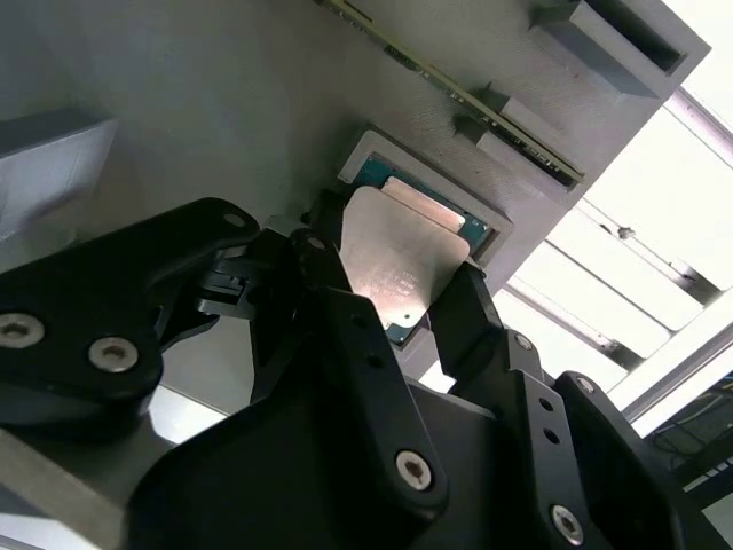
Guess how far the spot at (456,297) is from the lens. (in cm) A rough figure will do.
That's 14 cm.
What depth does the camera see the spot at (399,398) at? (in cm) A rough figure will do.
It's 7 cm away.
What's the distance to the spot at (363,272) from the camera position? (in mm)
Around 145 mm.
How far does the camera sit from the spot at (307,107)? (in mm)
About 140 mm.
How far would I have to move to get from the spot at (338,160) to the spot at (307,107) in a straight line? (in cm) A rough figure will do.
Straight line: 2 cm.
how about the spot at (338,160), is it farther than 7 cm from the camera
Yes
